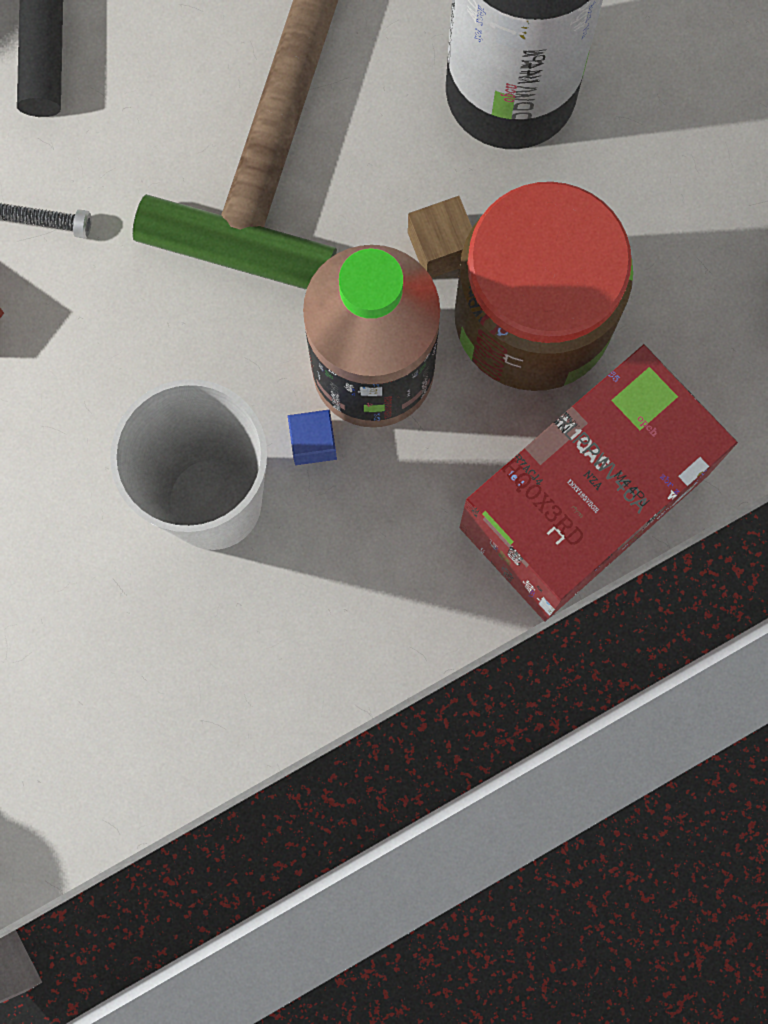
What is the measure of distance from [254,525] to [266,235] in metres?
0.159

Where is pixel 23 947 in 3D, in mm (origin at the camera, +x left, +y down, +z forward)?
(373, 451, 1676)

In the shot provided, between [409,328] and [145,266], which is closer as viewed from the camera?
[409,328]

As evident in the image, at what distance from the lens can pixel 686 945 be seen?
1.680 meters

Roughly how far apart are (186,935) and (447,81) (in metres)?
1.058

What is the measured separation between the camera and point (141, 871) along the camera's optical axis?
1.695m

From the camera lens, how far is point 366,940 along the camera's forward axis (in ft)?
1.344

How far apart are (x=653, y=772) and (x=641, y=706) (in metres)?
0.017

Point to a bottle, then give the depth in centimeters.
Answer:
(372, 334), 77.3 centimeters

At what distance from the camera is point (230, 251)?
0.886 m

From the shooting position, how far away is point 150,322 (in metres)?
0.903

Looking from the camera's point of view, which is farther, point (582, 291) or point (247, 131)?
point (247, 131)

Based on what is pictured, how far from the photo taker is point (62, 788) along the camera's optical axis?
853 mm

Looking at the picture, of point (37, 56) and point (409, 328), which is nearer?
point (409, 328)

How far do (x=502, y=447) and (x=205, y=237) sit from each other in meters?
0.199

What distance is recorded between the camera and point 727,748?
171.9cm

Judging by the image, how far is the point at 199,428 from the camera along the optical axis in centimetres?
83.6

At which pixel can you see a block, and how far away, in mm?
(312, 437), 866 mm

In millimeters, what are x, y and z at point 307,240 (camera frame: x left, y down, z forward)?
(42, -149, 891)
